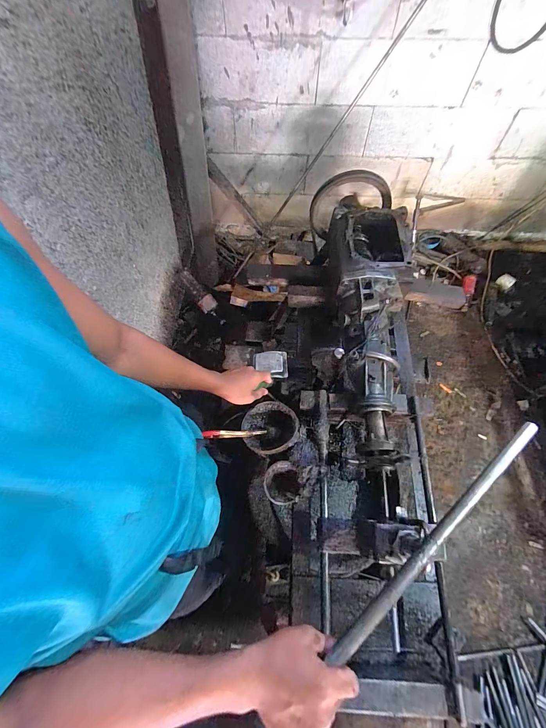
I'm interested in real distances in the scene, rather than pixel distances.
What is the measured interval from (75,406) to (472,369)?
1.664 meters

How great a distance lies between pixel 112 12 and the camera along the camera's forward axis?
36.04 inches

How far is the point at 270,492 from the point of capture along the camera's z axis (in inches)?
25.49

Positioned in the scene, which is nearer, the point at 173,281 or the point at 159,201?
the point at 159,201

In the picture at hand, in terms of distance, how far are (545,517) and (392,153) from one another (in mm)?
1679

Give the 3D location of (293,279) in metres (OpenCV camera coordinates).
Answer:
(0.062, -0.255, 0.928)

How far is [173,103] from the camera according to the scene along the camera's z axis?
3.833 feet

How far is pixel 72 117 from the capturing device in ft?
2.588

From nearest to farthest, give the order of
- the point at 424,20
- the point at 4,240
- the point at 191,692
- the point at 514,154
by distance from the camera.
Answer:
the point at 4,240 → the point at 191,692 → the point at 424,20 → the point at 514,154

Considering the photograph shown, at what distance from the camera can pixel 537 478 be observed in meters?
1.260

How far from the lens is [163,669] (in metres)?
0.328

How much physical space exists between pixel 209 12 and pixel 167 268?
3.057 ft

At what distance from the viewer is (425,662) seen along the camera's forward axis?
540mm

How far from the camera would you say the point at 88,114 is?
85.5cm

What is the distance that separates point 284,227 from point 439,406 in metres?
1.290

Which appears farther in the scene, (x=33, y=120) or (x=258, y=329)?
(x=258, y=329)

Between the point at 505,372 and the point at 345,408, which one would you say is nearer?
the point at 345,408

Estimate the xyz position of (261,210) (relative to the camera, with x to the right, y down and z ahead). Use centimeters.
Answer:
(-6.8, -87.7, 175.5)

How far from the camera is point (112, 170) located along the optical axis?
0.976 m

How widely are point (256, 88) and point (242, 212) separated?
21.21 inches

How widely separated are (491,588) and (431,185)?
5.836ft

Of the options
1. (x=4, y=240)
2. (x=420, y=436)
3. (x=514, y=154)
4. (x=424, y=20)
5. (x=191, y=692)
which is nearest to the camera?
(x=4, y=240)

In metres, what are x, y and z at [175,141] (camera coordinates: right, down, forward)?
(-0.402, -0.922, 1.271)
